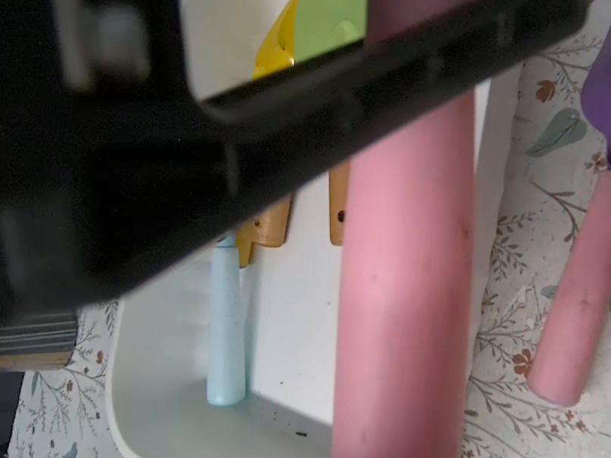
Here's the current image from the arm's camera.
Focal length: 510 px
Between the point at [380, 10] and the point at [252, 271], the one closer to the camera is the point at [380, 10].
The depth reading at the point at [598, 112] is 22 centimeters.
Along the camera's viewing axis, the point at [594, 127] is 22 centimeters out.
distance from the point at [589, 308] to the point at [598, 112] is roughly 8 centimeters
